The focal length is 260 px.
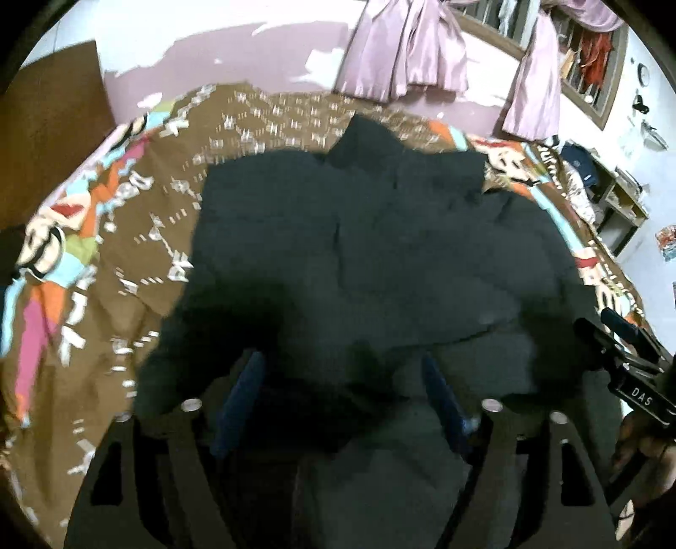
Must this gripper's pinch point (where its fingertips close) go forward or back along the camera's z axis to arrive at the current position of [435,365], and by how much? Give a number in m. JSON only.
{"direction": "back", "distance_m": 0.033}

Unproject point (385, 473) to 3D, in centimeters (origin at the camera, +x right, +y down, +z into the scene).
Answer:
(2.9, 11.9, 13.0)

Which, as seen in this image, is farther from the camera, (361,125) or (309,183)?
(361,125)

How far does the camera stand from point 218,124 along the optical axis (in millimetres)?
474

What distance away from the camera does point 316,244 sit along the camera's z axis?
0.723ft

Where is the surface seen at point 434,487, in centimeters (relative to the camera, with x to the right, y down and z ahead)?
(6.3, 13.5, 12.4)

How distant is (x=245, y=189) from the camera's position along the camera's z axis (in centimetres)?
24.2

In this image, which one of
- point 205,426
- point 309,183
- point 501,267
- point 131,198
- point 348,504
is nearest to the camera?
point 205,426

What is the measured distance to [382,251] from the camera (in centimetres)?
22.3

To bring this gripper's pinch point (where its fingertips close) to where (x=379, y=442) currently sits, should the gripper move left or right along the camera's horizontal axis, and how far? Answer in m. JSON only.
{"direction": "right", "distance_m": 0.026}

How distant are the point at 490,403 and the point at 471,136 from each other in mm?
1081

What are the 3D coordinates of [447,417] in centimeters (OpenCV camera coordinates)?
(3.8, 4.7, 7.7)

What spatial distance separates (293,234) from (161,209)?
0.201 m

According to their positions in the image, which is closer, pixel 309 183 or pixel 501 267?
pixel 501 267

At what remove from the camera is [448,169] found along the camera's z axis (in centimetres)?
32.2

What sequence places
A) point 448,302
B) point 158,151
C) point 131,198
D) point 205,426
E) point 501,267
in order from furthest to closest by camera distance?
point 158,151
point 131,198
point 501,267
point 448,302
point 205,426

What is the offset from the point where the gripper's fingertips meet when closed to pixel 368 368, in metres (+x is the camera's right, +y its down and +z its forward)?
(0.020, 0.022, 0.036)

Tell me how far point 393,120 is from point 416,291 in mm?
676

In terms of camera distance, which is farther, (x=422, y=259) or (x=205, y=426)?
(x=422, y=259)

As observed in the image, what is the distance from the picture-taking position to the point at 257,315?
0.175 meters

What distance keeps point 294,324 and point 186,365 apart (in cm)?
8.1

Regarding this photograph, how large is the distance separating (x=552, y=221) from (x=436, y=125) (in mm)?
581

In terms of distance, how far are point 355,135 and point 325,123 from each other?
386 millimetres

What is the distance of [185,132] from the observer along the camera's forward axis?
0.451 m

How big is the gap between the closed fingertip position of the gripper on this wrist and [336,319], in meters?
0.055

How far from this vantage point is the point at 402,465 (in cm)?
13.4

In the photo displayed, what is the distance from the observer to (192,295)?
176 mm
